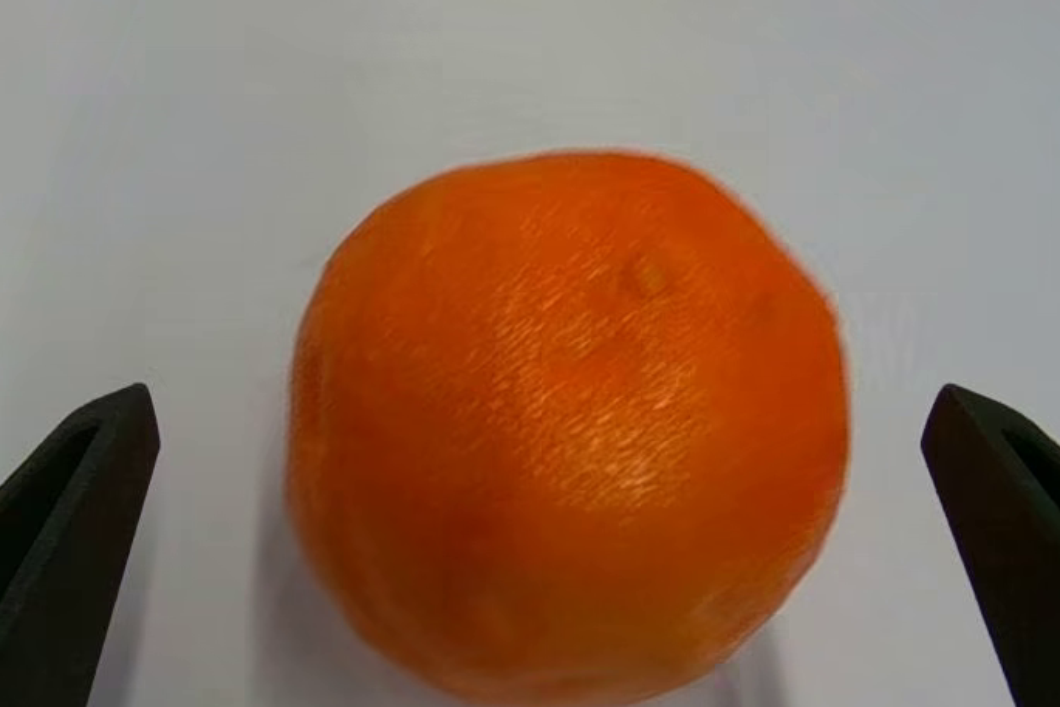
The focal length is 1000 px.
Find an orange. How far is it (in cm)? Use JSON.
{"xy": [570, 463], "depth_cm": 10.8}
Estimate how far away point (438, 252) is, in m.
0.117
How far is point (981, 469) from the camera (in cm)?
11.3
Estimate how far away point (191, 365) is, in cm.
18.9
